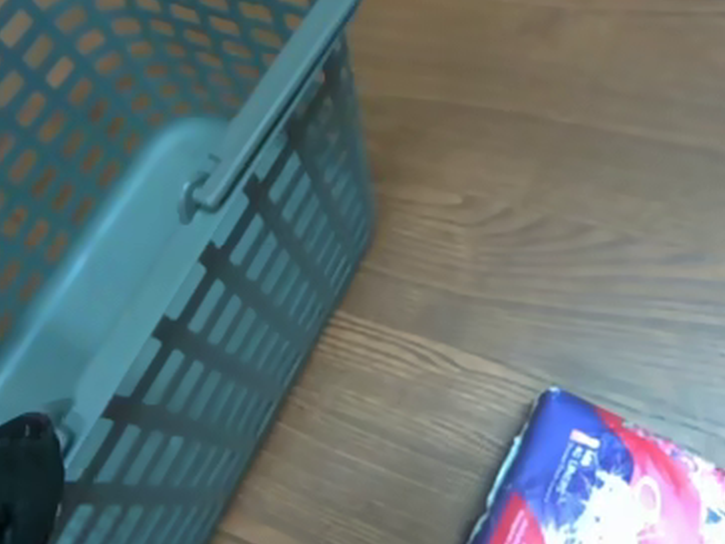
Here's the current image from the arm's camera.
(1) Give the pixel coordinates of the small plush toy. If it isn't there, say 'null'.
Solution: null
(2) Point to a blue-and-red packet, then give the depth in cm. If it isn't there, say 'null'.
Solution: (602, 501), 37 centimetres
